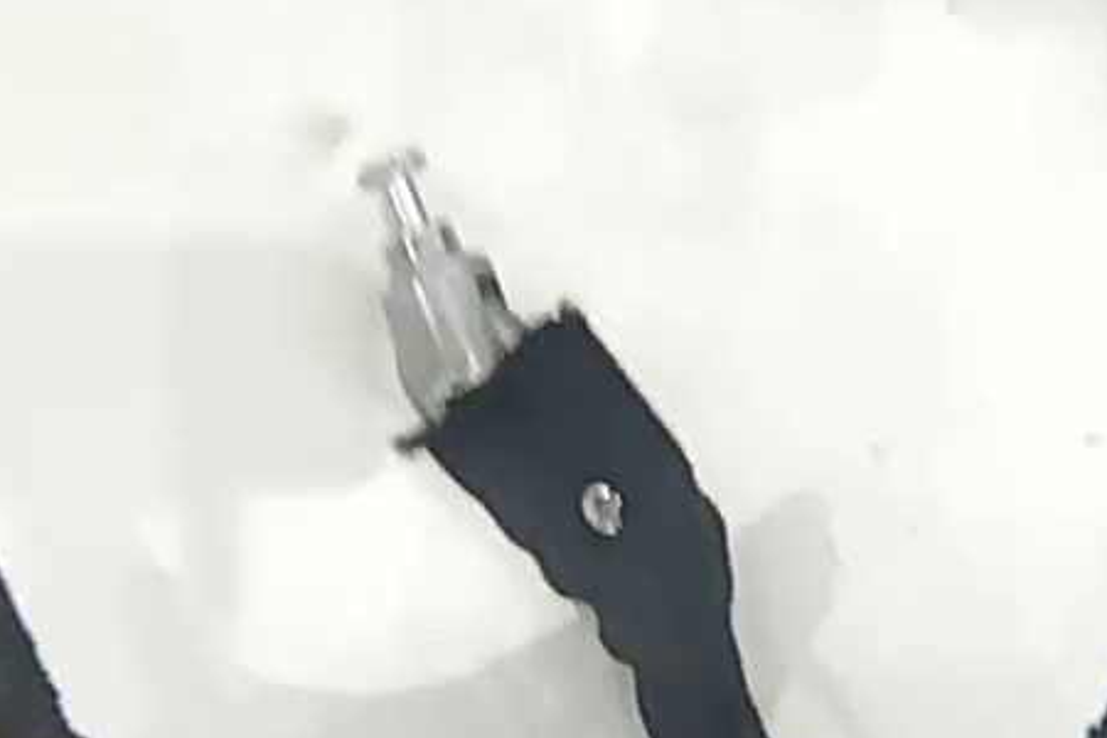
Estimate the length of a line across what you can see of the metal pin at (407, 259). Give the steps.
Actual size ~ 3.6 cm
Opposite edges: (359, 175), (480, 384)
Size in the image = sqrt((480 - 359)**2 + (384 - 175)**2) = 241 px
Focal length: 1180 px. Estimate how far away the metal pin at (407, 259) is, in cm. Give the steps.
Distance = focal length * actual size / size in the image = 1180 * 3.6 / 241 = 17.6 cm
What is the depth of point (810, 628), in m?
0.198
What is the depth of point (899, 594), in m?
0.200
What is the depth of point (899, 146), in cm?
19.3
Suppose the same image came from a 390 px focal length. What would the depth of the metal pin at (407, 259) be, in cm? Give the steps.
Distance = focal length * actual size / size in the image = 390 * 3.6 / 241 = 5.8 cm
